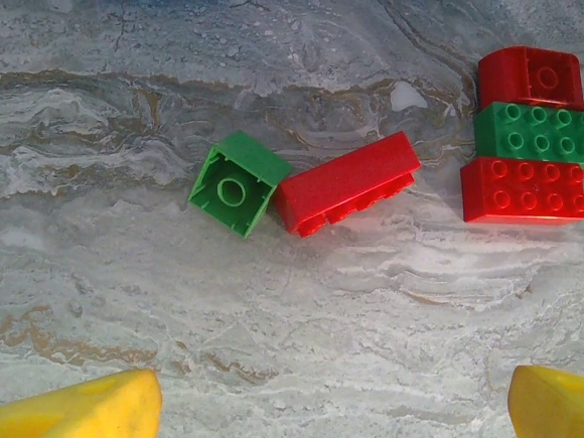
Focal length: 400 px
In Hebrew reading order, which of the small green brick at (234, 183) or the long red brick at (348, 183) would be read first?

the long red brick

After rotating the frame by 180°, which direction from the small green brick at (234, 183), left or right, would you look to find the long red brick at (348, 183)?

left

